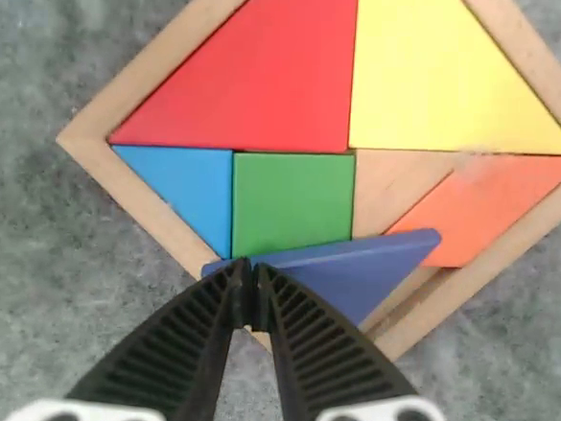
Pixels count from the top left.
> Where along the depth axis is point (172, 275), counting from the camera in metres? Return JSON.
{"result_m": 0.140}
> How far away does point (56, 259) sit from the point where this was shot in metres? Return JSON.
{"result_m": 0.138}
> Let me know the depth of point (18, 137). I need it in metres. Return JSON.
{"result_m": 0.130}
